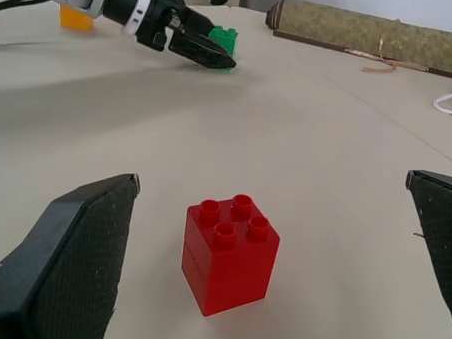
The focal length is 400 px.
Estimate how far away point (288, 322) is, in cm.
17.3
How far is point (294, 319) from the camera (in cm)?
17.4
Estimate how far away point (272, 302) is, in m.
0.181
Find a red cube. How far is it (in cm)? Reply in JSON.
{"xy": [230, 246], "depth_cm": 15.7}
